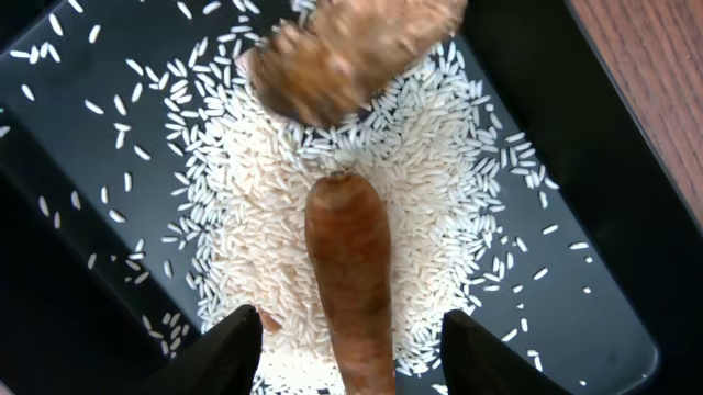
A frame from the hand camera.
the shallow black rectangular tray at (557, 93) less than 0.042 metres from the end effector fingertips No.
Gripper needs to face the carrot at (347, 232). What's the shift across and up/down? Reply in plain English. Roughly 0.001 metres left and 0.019 metres up.
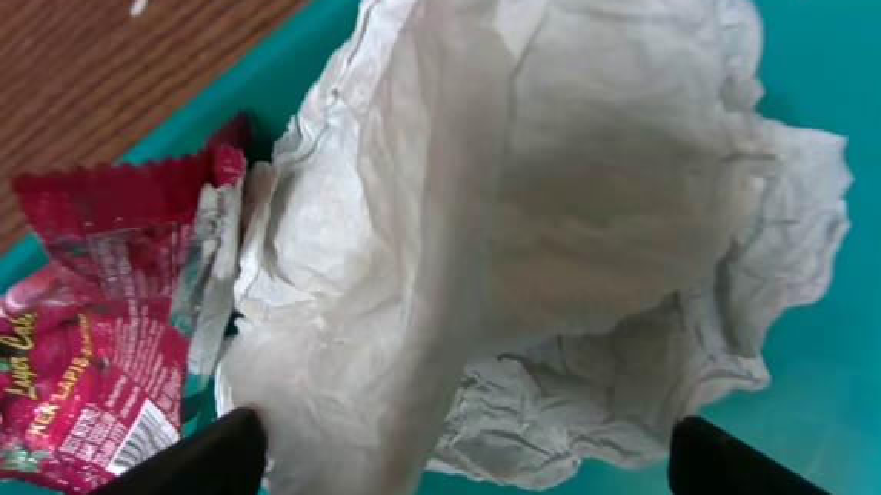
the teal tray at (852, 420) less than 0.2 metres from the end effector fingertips Yes.
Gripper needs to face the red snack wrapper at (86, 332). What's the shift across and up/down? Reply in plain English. Roughly 0.094 metres left and 0.002 metres up.
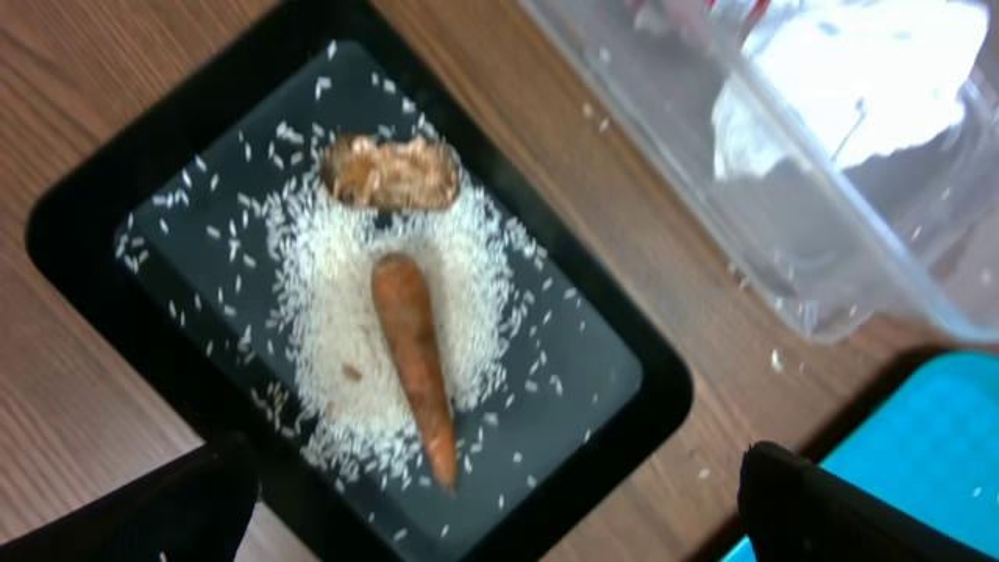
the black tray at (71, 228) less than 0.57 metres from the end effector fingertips Yes.
